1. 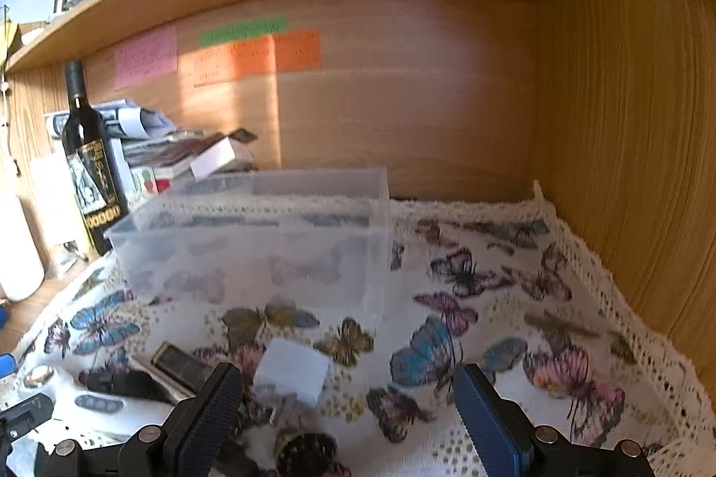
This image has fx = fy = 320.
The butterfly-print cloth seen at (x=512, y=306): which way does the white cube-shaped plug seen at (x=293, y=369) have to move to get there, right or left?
Right.
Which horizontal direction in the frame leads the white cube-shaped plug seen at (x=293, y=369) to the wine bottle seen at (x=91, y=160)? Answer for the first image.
Left.
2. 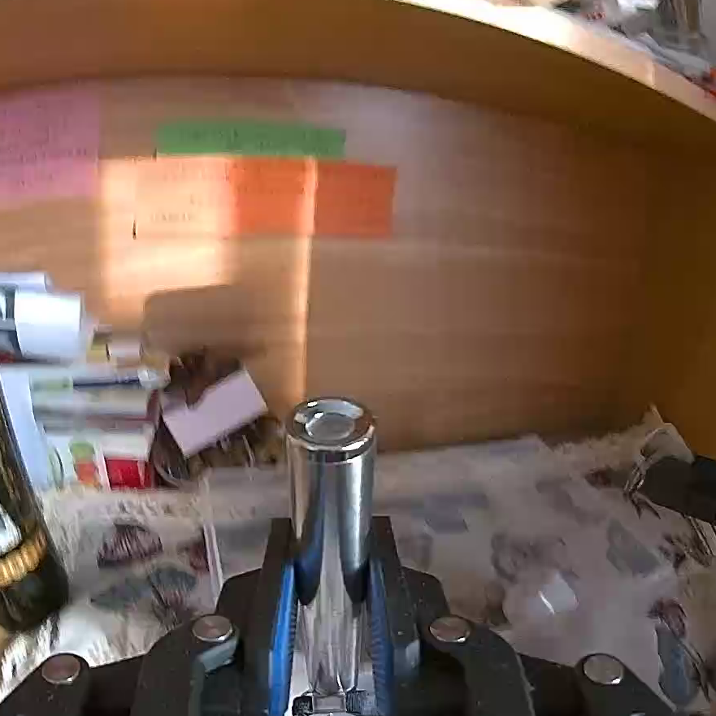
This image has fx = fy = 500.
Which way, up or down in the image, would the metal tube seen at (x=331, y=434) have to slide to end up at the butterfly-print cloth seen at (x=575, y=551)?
Down.
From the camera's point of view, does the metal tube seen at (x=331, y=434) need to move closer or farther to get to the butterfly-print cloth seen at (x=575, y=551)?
Farther.
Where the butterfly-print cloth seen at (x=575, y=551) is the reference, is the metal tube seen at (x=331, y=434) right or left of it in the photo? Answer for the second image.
Left.
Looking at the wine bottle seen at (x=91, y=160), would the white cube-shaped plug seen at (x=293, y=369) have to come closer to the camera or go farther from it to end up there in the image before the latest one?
Farther.
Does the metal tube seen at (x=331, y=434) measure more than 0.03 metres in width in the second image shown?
No.
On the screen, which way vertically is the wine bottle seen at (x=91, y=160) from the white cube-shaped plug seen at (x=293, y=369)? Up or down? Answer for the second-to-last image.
Up.
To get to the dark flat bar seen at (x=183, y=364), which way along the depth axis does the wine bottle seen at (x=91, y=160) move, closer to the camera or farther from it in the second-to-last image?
Closer.
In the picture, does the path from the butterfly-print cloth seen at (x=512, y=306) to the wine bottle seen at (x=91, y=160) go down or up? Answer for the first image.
Up.
